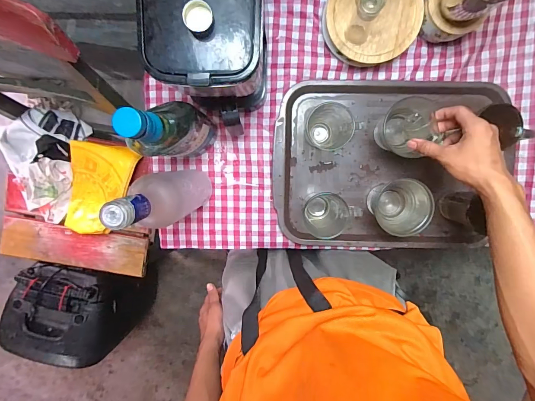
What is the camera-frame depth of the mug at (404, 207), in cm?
58.2
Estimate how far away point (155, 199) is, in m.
0.43
